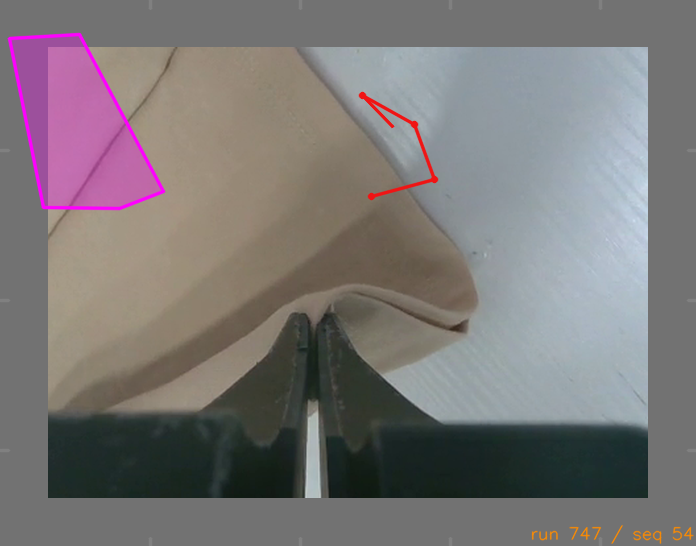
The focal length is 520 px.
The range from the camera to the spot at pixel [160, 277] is 24 cm.
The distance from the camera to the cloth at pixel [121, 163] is 22 cm.
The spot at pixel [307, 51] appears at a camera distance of 17 cm.
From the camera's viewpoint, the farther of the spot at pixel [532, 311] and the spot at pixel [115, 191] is the spot at pixel [115, 191].
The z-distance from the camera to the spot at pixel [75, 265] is 26 cm.
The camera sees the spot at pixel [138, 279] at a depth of 24 cm.
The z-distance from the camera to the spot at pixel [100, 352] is 28 cm.
